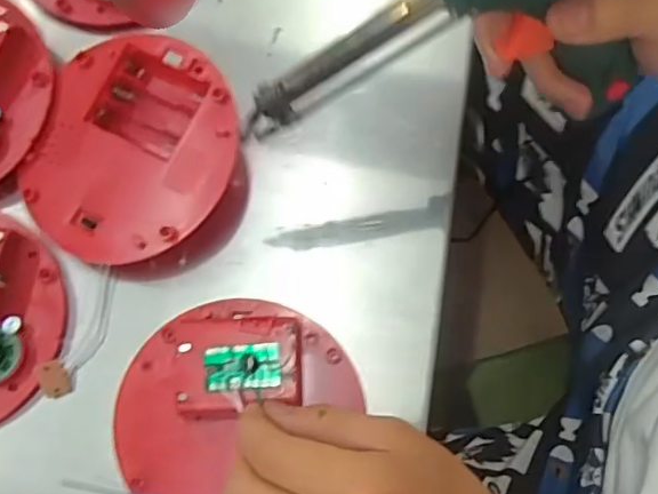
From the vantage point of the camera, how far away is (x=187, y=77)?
0.36 m

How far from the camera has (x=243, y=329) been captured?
0.32m

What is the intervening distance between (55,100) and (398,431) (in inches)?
10.00

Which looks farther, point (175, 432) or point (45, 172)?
point (45, 172)

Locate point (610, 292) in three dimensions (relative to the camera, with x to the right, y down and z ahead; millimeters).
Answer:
(222, 37, 503)

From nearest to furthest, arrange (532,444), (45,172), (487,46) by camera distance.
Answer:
1. (487,46)
2. (45,172)
3. (532,444)

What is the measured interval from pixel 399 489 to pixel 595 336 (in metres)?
0.32

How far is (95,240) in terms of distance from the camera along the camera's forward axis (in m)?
0.35

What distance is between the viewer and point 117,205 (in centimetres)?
35.1

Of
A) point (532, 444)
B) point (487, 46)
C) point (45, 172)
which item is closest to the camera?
point (487, 46)

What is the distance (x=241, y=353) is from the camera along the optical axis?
1.029ft

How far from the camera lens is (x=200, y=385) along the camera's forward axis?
312 mm

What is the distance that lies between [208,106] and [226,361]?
0.13m

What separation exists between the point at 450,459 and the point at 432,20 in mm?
184

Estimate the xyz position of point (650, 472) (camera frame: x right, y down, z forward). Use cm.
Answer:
(17.5, 12.2, 33.2)

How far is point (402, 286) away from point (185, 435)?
0.663ft

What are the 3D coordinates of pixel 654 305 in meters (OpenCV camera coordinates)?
(0.244, 0.045, 0.476)

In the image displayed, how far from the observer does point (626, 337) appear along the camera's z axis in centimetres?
48.1

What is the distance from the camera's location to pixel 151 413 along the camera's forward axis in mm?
322

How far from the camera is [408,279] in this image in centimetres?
46.5

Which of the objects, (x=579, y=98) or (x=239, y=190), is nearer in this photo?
(x=579, y=98)

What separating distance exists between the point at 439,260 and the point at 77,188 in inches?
9.46
